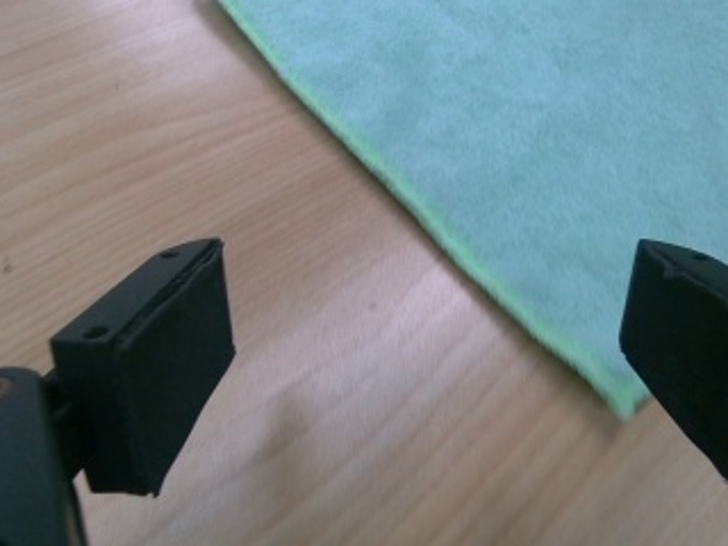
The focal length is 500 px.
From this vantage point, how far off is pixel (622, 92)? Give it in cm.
18.9

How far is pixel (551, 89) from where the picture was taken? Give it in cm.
19.0

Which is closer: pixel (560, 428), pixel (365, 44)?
pixel (560, 428)

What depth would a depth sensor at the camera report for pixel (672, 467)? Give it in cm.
12.7

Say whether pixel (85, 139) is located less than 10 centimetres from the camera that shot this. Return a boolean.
false

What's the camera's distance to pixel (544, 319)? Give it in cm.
14.6

